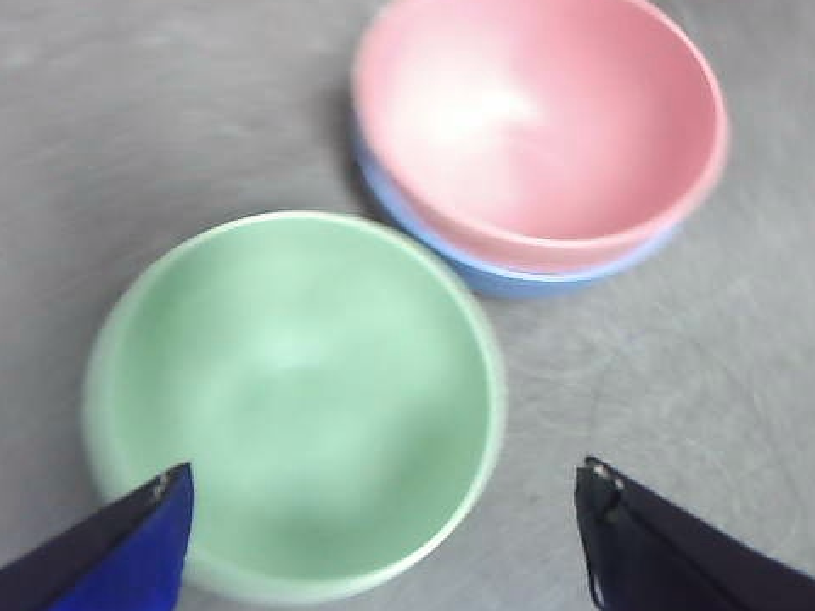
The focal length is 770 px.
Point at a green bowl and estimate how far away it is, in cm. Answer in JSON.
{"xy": [299, 355], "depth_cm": 36.3}
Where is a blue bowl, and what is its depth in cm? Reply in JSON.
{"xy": [500, 282], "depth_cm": 33.5}
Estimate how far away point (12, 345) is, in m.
0.368
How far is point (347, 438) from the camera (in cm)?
35.3
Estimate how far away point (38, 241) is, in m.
0.389
